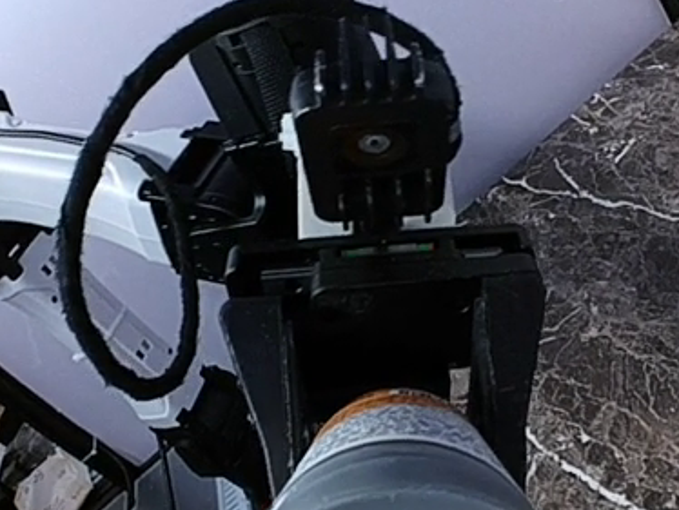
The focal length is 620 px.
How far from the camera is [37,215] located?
1.186 feet

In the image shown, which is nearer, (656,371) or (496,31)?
(656,371)

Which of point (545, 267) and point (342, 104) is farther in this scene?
point (545, 267)

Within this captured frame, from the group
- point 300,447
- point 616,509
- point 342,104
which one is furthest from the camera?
point 616,509

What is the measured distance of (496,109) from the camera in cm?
74.4

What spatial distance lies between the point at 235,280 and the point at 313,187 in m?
0.053

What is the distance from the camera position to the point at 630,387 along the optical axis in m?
0.411

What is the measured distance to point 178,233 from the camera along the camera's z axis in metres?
0.296

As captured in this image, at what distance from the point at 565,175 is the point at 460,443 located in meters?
0.596

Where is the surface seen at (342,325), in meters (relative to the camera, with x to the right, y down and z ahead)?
(0.001, 0.022, 0.191)

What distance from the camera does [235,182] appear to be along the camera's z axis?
0.288m

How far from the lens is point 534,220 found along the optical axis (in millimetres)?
623

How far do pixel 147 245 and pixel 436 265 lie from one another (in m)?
0.190

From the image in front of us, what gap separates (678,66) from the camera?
2.067ft

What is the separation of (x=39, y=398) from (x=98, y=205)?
21.58 inches

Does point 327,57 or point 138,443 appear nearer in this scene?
point 327,57

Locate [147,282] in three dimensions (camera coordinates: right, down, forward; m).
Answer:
(-0.227, 0.032, 0.714)

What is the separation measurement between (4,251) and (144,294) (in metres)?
0.308

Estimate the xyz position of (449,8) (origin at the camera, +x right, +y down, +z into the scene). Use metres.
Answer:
(0.125, -0.291, 0.686)

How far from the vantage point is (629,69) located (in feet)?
2.276

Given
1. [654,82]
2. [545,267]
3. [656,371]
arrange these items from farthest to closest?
[654,82] > [545,267] > [656,371]

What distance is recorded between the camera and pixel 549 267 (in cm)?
56.2

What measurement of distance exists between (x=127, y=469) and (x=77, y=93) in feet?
1.657
